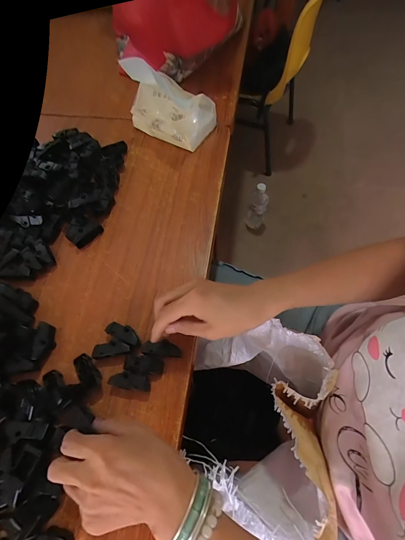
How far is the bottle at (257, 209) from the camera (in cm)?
103.7
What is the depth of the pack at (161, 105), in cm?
46.0
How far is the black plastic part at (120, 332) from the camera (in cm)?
34.1
